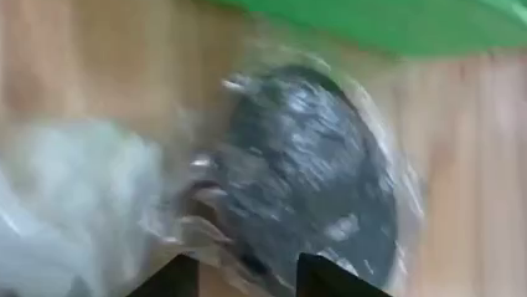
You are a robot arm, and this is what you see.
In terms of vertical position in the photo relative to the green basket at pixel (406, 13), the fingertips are further down.
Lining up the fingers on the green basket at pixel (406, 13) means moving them 50 mm to the right and 66 mm up.
